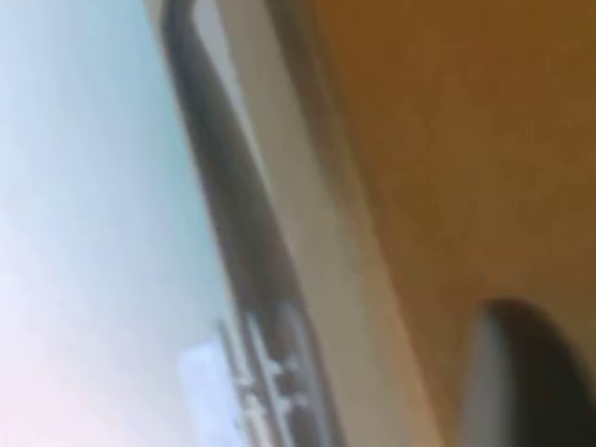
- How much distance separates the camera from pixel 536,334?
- 10.6 cm
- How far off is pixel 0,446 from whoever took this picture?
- 38.9 cm
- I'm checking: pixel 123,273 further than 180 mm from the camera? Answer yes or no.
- yes
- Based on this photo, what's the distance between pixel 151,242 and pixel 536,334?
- 32.5 cm
